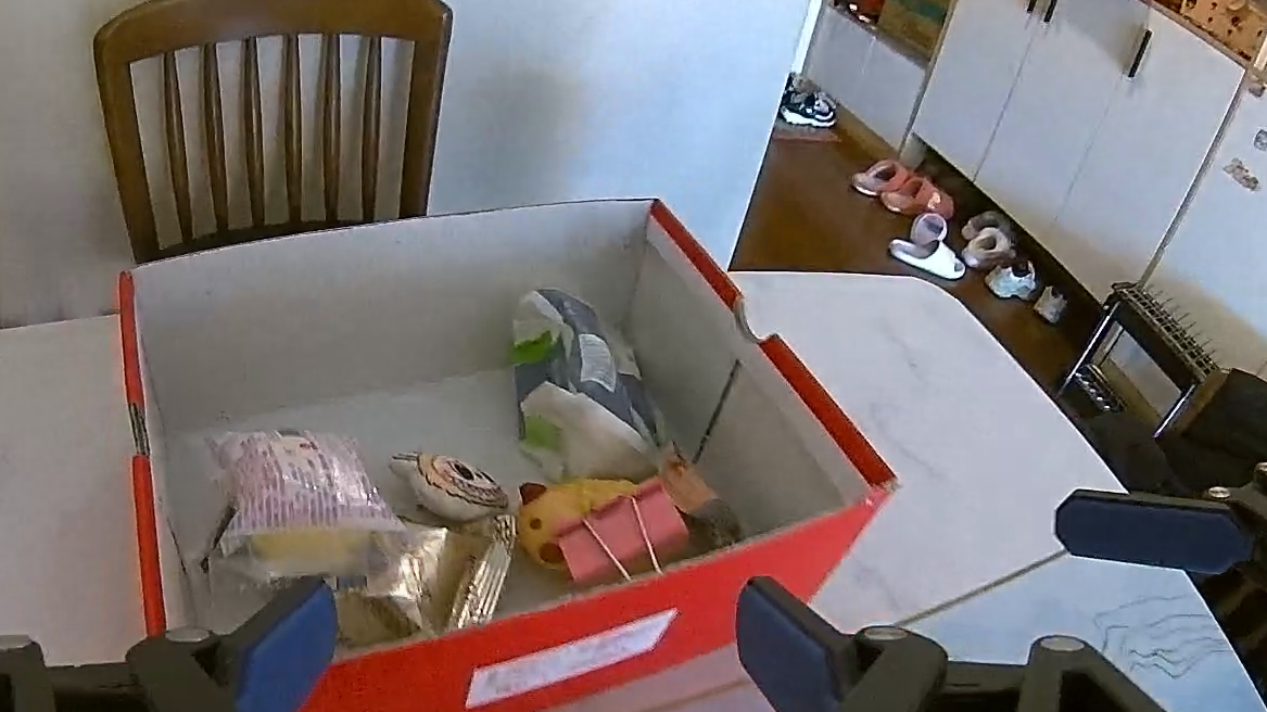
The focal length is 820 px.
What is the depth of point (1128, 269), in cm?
171.7
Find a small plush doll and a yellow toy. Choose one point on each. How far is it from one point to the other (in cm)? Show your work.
Small plush doll: pixel (452, 488), depth ≈ 35.8 cm
Yellow toy: pixel (548, 508), depth ≈ 35.6 cm
Offset across the image ≈ 4.4 cm
Depth offset = 35.8 − 35.6 = 0.2 cm
Straight-line distance = √(offset across the image² + depth offset²) = √(4.4² + 0.2²) = 4.4 cm
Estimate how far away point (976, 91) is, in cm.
209.8
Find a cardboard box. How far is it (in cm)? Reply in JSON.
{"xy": [374, 337], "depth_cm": 41.6}
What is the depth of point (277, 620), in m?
0.113
